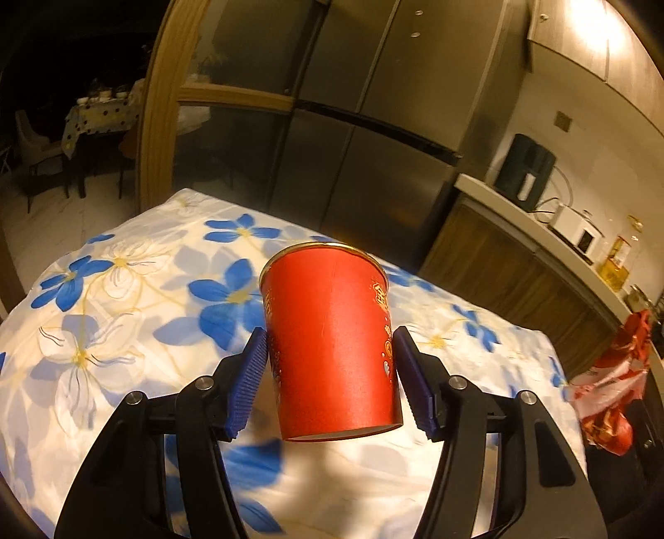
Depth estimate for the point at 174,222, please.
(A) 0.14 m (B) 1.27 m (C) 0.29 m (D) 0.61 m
(C) 0.29 m
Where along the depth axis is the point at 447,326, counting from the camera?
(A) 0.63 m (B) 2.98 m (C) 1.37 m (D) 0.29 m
(D) 0.29 m
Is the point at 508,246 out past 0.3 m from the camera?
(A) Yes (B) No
(A) Yes
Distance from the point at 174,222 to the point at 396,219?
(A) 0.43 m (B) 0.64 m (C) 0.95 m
(B) 0.64 m
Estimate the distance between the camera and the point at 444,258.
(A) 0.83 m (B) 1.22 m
(A) 0.83 m
